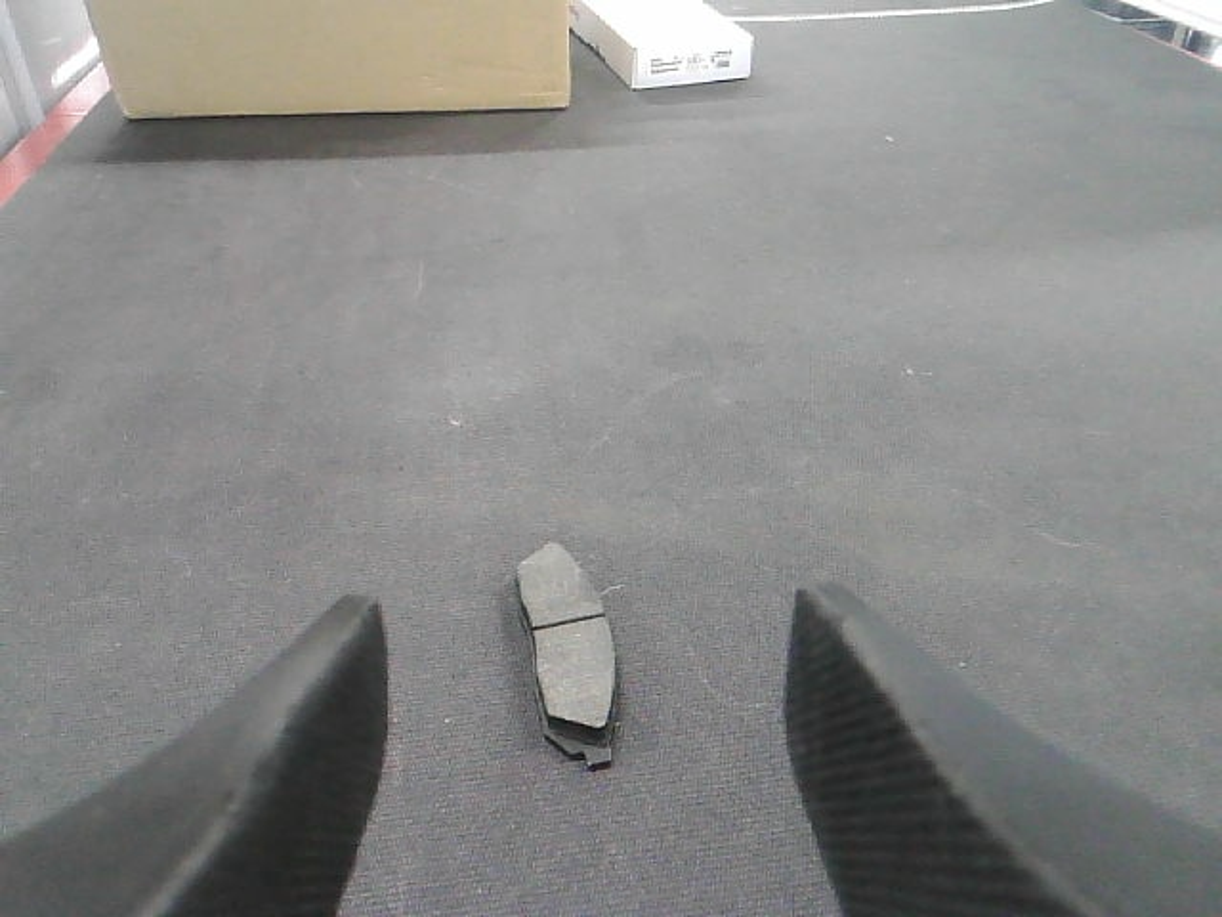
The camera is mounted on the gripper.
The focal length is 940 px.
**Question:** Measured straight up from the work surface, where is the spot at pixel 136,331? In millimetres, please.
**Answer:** 0 mm

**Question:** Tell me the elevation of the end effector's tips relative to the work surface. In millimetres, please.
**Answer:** 223 mm

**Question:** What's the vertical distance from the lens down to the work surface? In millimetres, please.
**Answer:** 318 mm

